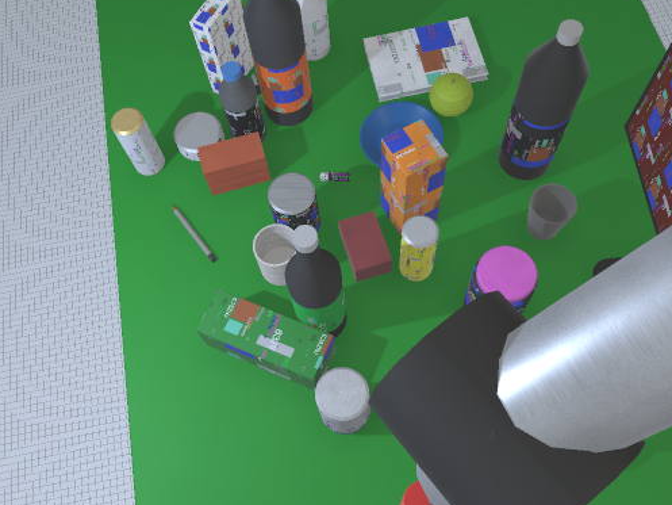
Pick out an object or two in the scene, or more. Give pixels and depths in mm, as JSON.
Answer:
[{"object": "box", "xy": [222, 33], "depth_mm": 1167}, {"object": "block", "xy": [234, 163], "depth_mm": 1146}, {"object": "book", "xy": [423, 57], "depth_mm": 1285}, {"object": "bottle", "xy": [241, 102], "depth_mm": 1128}]

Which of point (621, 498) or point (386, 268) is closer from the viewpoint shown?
point (621, 498)

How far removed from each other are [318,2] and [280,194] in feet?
1.202

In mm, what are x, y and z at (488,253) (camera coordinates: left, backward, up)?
(-212, -975, -2)

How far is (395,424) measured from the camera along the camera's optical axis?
40.5 cm

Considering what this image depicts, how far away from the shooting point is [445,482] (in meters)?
0.388

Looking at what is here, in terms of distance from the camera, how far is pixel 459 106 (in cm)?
119.8

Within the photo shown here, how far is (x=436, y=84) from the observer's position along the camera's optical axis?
1.205 metres

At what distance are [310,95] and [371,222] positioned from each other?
0.272 metres

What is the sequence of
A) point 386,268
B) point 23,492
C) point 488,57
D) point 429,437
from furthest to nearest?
point 23,492 > point 488,57 > point 386,268 > point 429,437

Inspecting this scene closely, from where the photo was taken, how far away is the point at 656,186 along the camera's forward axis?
1.040m

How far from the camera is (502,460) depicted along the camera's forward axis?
362 mm

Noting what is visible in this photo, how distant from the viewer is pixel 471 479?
0.372 m

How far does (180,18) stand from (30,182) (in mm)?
1014

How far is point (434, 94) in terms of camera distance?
120.4cm

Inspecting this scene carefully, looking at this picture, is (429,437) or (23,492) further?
(23,492)

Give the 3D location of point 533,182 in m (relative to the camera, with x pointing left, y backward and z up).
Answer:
(-0.331, -1.184, 0.117)

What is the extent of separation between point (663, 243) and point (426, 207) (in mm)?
776
